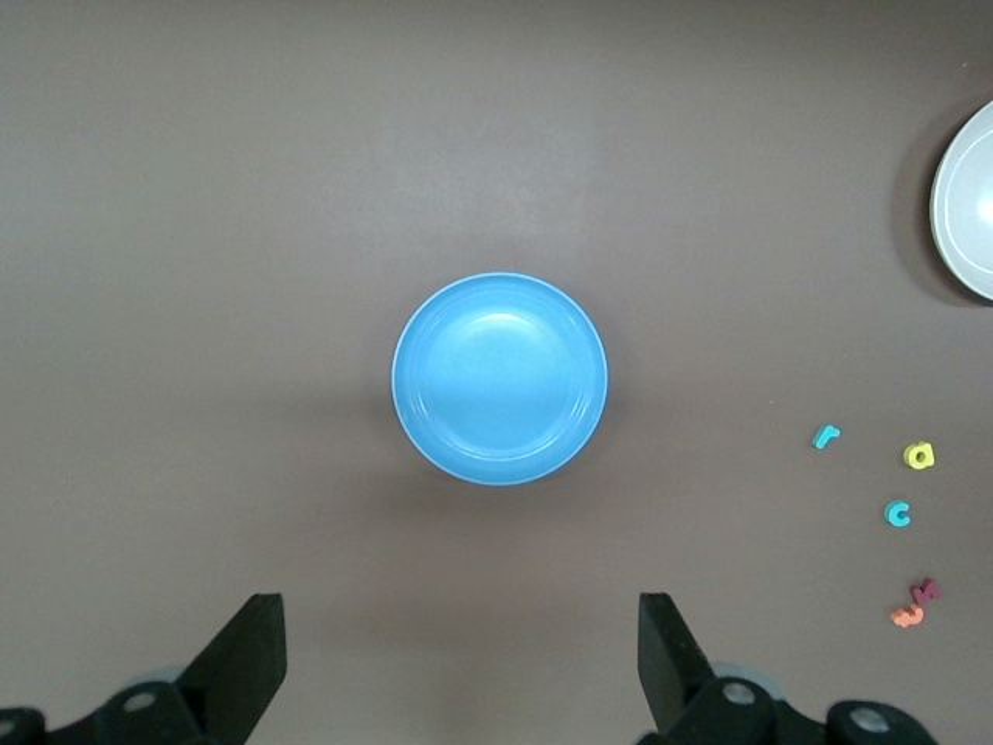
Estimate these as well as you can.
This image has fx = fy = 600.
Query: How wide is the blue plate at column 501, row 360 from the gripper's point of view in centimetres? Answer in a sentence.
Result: The estimated width of the blue plate at column 501, row 360 is 19.6 cm.
